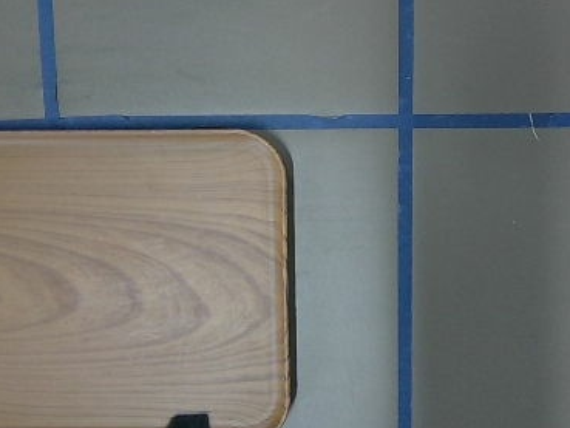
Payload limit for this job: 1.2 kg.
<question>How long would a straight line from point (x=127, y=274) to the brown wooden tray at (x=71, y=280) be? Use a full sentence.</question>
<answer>The distance separating point (x=127, y=274) and the brown wooden tray at (x=71, y=280) is roughly 40 mm.</answer>
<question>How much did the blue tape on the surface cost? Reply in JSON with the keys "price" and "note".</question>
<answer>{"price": null, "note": "can't tell the price from the photo"}</answer>
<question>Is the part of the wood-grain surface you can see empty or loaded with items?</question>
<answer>Empty, nothing resting on it</answer>
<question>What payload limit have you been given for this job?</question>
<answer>The payload limit for this job is 1.2 kg.</answer>
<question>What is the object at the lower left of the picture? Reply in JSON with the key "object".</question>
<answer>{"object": "wood-grain tray with rounded corners"}</answer>
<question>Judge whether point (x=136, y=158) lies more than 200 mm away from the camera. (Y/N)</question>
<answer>Y.</answer>
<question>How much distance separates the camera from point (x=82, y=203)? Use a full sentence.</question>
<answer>From the lens, point (x=82, y=203) is about 517 mm away.</answer>
